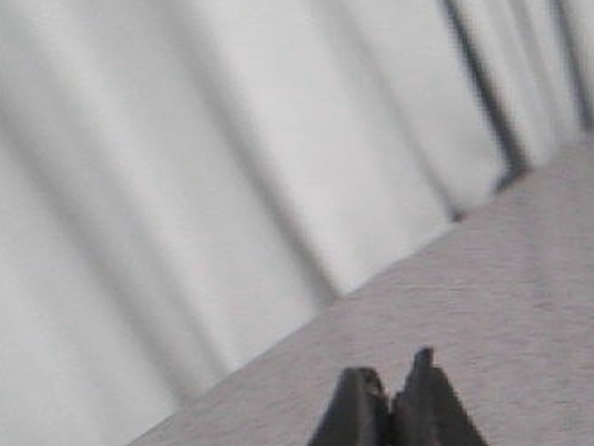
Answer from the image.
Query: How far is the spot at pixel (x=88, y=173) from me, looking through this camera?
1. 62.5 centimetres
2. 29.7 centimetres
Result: 1.
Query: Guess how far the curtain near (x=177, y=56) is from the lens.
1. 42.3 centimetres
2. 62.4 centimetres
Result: 2.
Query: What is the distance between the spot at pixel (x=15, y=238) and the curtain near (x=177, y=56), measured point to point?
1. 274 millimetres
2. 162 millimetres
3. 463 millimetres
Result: 2.
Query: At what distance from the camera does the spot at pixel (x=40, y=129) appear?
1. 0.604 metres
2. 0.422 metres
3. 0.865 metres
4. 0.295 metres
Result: 1.
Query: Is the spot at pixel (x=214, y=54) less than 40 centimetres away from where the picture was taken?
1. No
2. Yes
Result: 1.
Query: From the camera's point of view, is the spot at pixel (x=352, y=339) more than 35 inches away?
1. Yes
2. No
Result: 2.
